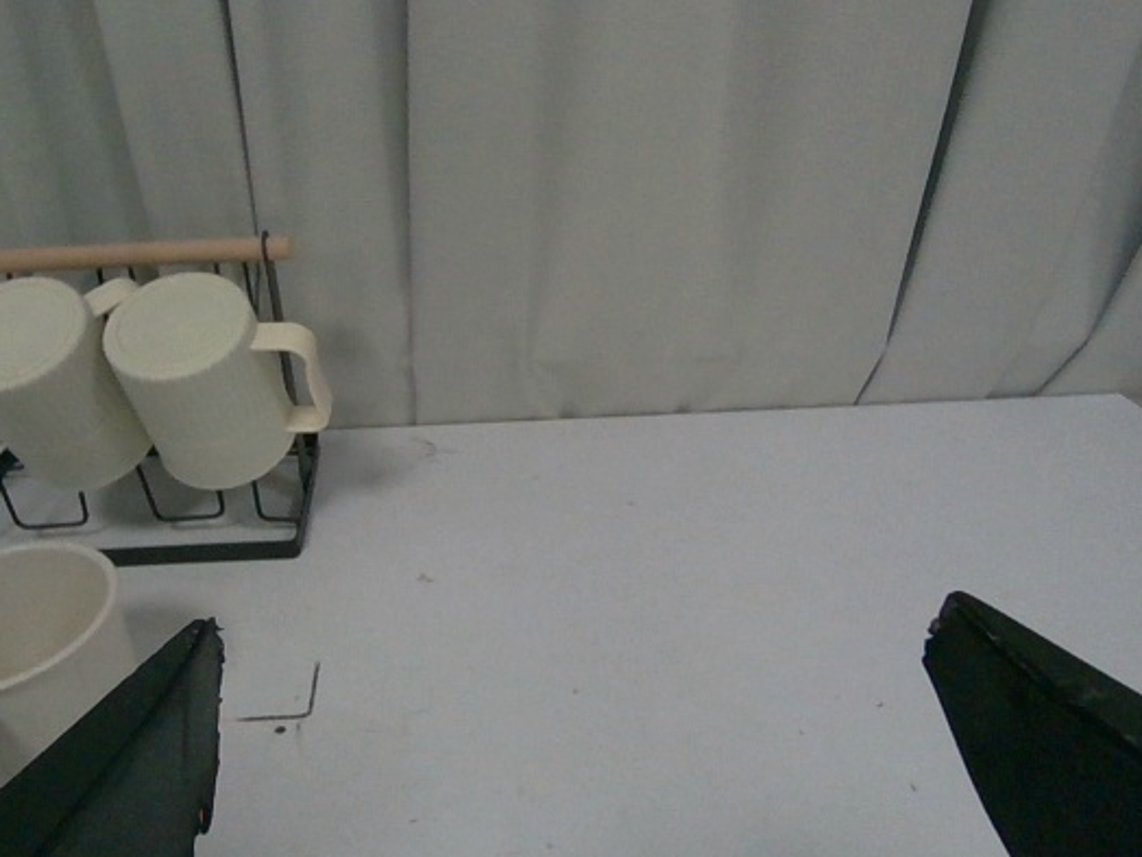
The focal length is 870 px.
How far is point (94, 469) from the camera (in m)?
0.48
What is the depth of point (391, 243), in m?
0.56
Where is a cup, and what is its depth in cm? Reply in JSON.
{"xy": [190, 352], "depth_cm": 42.5}
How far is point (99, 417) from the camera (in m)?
0.46
